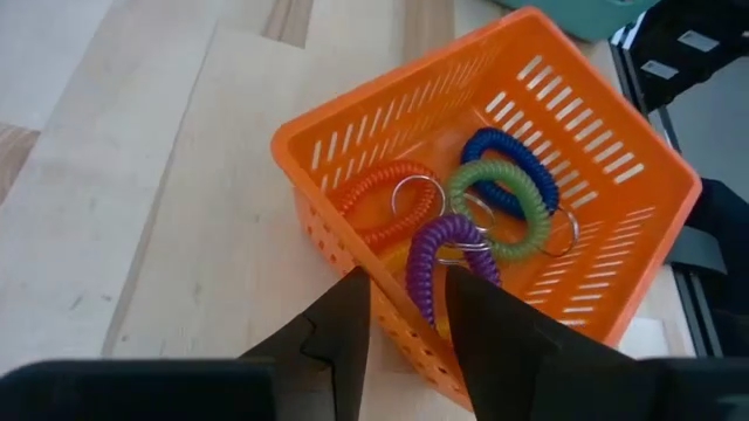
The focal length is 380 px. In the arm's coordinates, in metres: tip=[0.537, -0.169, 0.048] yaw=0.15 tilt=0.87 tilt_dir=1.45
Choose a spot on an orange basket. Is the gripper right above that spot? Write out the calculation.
Orange basket: at (510, 80)
Going straight down, the gripper lands at: (388, 298)
Offset right in the image ≈ 0.067 m
Offset up in the image ≈ 0.118 m
Image right, in the arm's axes = (cos(yaw), sin(yaw)) = (cos(0.15), sin(0.15)) = (0.989, 0.149)
Image up, in the arm's axes = (-sin(yaw), cos(yaw)) = (-0.149, 0.989)
Move = offset right × image right + offset up × image up = 0.067 × (0.989, 0.149) + 0.118 × (-0.149, 0.989) = (0.049, 0.127) m
Goal = tip + move = (0.537, -0.169) + (0.049, 0.127) = (0.586, -0.042) m
Length of the move = √(0.049² + 0.127²) = 0.136 m
Lined up (within 0.02 m)? 0.136 ≥ 0.02, so no
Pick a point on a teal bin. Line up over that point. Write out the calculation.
Teal bin: at (591, 18)
Going straight down, the gripper lands at: (388, 298)
Offset right in the image ≈ 0.156 m
Offset up in the image ≈ 0.213 m
Image right, in the arm's axes = (cos(yaw), sin(yaw)) = (cos(0.15), sin(0.15)) = (0.989, 0.149)
Image up, in the arm's axes = (-sin(yaw), cos(yaw)) = (-0.149, 0.989)
Move = offset right × image right + offset up × image up = 0.156 × (0.989, 0.149) + 0.213 × (-0.149, 0.989) = (0.123, 0.234) m
Goal = tip + move = (0.537, -0.169) + (0.123, 0.234) = (0.660, 0.065) m
Length of the move = √(0.123² + 0.234²) = 0.264 m
Already lined up (within 0.02 m)? 0.264 ≥ 0.02, so no
